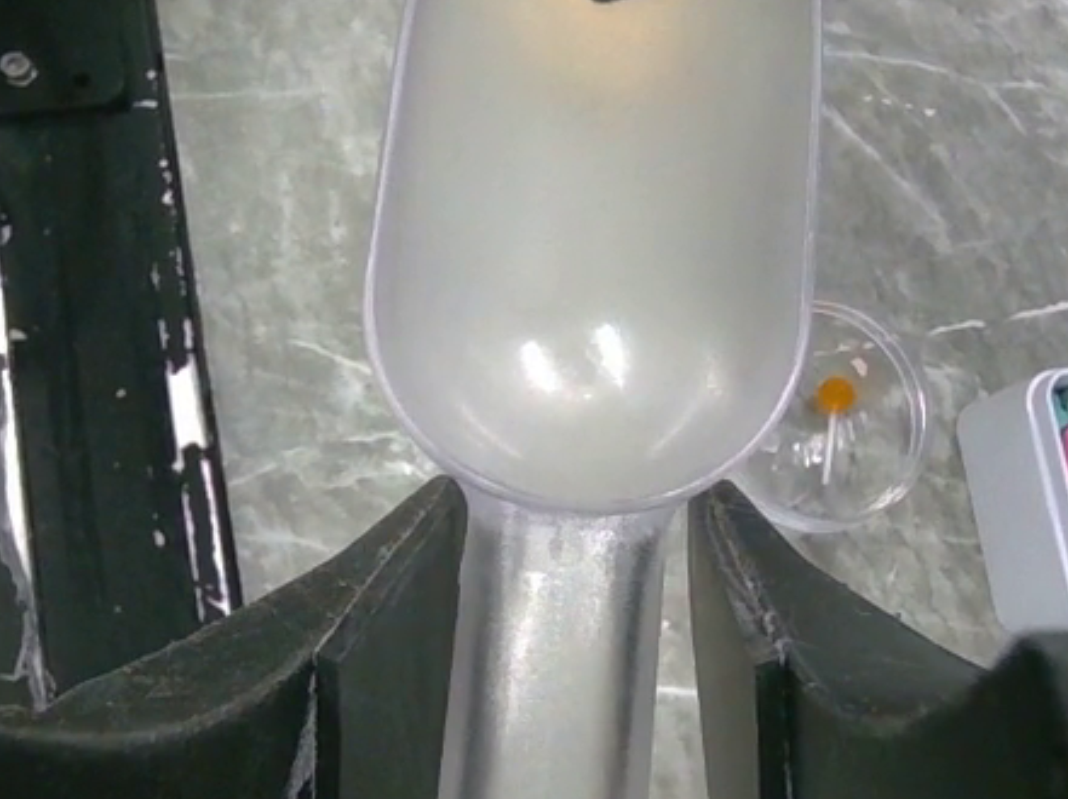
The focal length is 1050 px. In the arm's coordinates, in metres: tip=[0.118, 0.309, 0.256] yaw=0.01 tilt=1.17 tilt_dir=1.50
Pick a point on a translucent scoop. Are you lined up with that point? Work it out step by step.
Translucent scoop: pixel (589, 272)
Spot straight below the gripper: (579, 502)
Offset right in the picture ≈ -0.002 m
Offset up in the picture ≈ 0.031 m
Picture right, in the arm's axes = (cos(yaw), sin(yaw)) = (cos(0.01), sin(0.01)) = (1.000, 0.010)
Picture up, in the arm's axes = (-sin(yaw), cos(yaw)) = (-0.010, 1.000)
Move = offset right * picture right + offset up * picture up = -0.002 * (1.000, 0.010) + 0.031 * (-0.010, 1.000) = (-0.002, 0.031) m
Target = tip + move = (0.118, 0.309) + (-0.002, 0.031) = (0.116, 0.340) m
Distance to move = sqrt((-0.002)^2 + 0.031^2) = 0.031 m
Lined up (within 0.02 m)? 0.031 >= 0.02, so no
